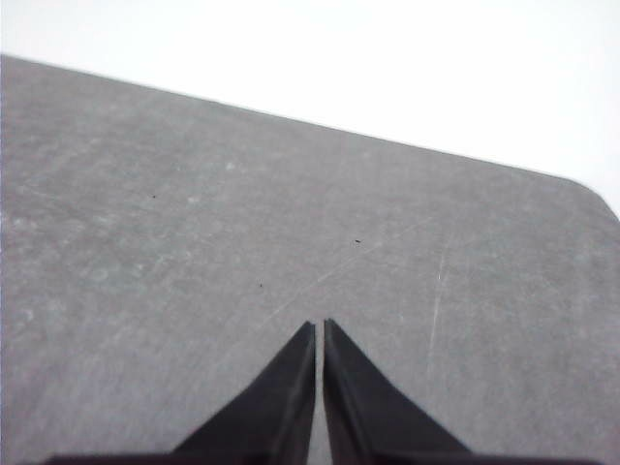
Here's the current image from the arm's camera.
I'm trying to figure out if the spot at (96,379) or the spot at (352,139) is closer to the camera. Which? The spot at (96,379).
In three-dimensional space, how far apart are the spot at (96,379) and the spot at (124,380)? 0.018 m.
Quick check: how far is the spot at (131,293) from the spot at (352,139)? 0.435 m.
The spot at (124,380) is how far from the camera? 0.303 m.
